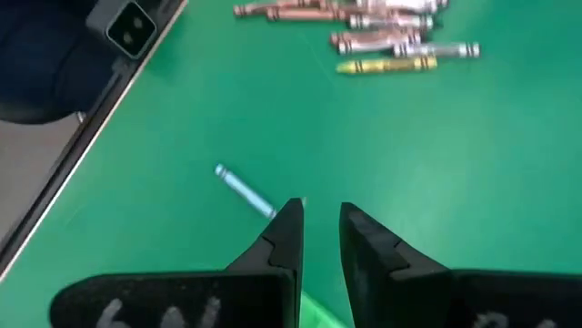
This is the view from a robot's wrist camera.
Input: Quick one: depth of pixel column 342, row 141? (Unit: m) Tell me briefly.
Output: From the lens, pixel column 342, row 141 is about 0.277 m away.
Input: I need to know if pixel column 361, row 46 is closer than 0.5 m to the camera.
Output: Yes.
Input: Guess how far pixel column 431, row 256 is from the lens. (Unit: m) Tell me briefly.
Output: Measured from the camera, pixel column 431, row 256 is 0.254 m away.
